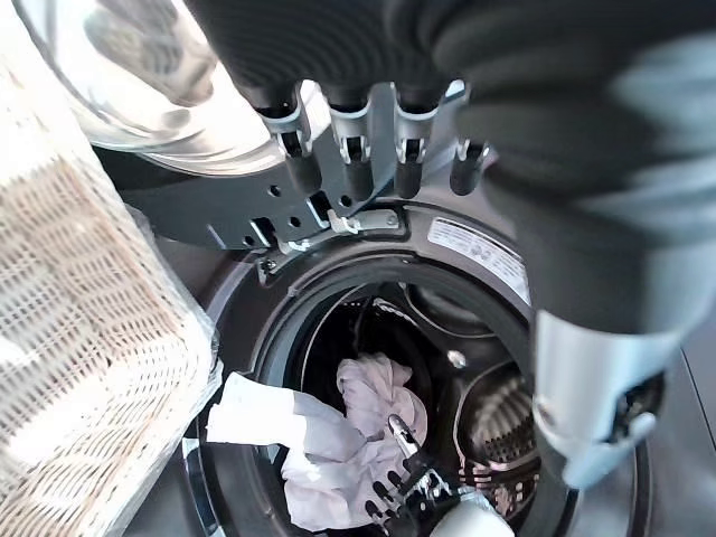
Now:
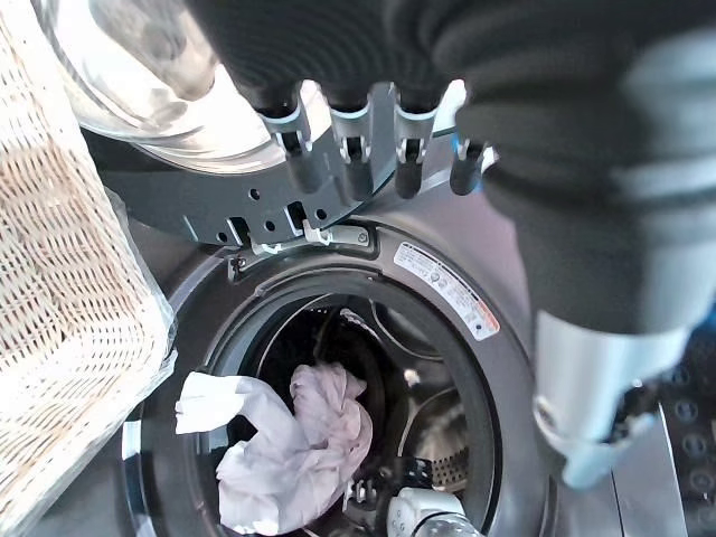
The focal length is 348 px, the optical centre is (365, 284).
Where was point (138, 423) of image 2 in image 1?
[195, 436]
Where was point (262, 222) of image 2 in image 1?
[286, 218]
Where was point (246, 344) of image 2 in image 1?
[288, 345]
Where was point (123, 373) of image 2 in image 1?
[173, 390]
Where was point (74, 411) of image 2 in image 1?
[130, 435]
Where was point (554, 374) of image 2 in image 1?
on the gripper
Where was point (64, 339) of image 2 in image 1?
[110, 365]
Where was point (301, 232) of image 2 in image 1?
[327, 223]
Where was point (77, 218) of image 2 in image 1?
[103, 240]
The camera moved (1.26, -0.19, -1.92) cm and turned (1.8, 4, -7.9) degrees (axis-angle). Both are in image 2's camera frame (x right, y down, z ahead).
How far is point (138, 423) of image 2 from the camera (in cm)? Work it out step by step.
In image 1: (195, 436)
Lens distortion: small
Without the rotation = (195, 436) rotated by (-1.8, -4, 7.9) degrees = (140, 428)
Parallax in y = 428 - 423 = 5 px, too small to triangulate
Depth by eye ≈ 42.8 cm
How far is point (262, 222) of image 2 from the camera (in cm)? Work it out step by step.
In image 1: (286, 218)
Lens distortion: small
Without the rotation = (286, 218) rotated by (-1.8, -4, 7.9) degrees = (270, 216)
Parallax in x = 270 - 262 = 8 px, too small to triangulate
Depth by eye ≈ 34.4 cm
